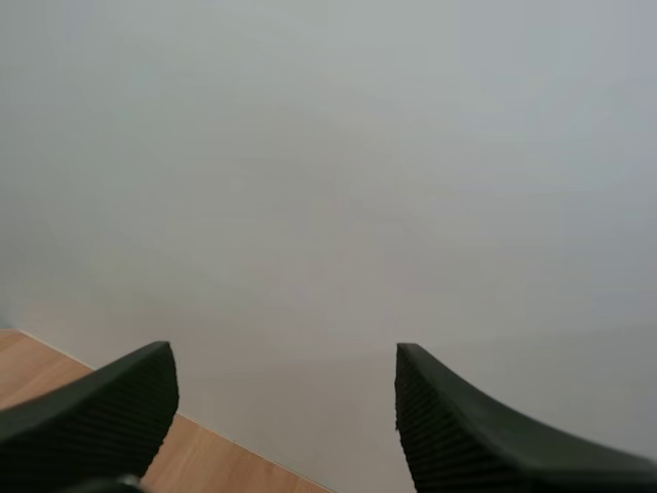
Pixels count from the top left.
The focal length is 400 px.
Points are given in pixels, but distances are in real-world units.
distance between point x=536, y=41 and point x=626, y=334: 11 inches.
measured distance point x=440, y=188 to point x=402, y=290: 5 inches.
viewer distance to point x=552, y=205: 14 inches.
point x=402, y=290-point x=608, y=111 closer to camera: Point x=608, y=111.
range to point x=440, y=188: 15 inches.
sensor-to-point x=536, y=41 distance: 12 inches.
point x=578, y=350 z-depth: 16 inches.
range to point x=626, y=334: 15 inches.
